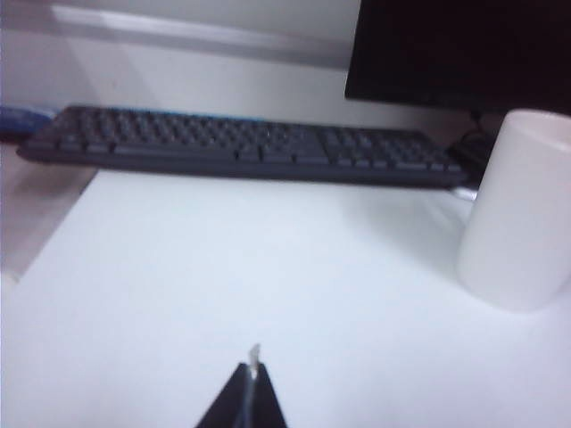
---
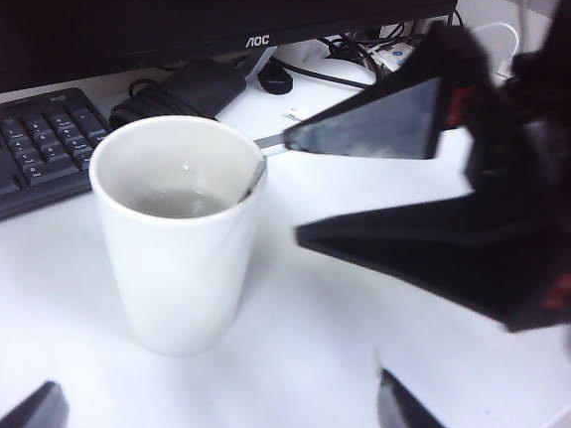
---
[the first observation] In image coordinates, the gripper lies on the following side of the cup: left.
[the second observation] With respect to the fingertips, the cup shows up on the left side of the frame.
